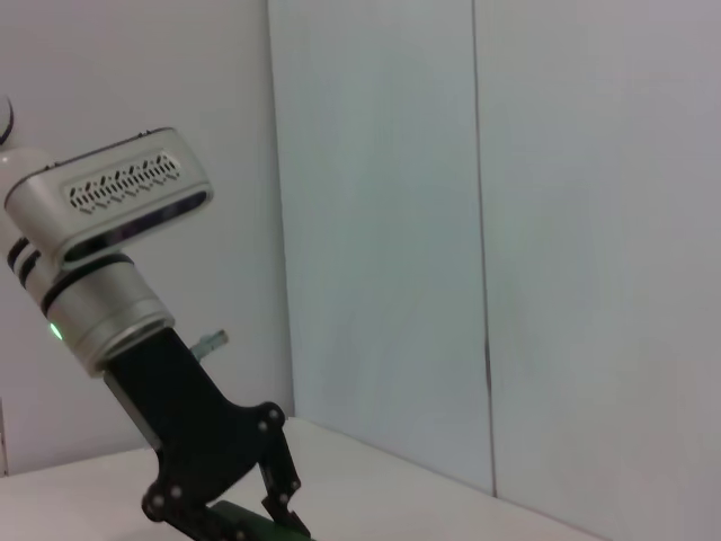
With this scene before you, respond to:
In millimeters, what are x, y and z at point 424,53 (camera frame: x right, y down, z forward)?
(58, -227, 710)

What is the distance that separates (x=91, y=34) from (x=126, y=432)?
494 millimetres

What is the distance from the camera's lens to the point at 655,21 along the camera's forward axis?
19.65 inches

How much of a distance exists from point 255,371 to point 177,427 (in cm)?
58.1

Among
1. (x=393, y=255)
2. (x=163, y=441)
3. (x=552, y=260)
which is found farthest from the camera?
(x=393, y=255)

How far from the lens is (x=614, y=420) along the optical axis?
21.56 inches

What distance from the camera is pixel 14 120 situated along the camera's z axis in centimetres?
79.2

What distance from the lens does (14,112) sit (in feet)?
2.60

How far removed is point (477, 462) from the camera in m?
0.68

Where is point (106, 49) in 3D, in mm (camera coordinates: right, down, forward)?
(-322, -275, 848)

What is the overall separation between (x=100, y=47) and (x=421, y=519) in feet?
2.17

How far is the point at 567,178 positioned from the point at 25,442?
26.52 inches

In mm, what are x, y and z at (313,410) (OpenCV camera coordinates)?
(-76, 192, 944)

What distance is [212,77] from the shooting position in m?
0.93

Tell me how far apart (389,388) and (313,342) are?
176mm

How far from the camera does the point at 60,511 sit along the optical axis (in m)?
0.68

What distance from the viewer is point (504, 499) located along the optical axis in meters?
0.66

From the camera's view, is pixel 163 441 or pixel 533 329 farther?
pixel 533 329

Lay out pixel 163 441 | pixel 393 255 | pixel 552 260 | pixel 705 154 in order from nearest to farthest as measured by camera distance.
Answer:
pixel 163 441 → pixel 705 154 → pixel 552 260 → pixel 393 255

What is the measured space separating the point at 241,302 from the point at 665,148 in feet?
2.04

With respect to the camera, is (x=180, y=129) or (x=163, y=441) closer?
(x=163, y=441)

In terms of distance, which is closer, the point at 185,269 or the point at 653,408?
the point at 653,408

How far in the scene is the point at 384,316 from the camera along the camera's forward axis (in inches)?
31.25
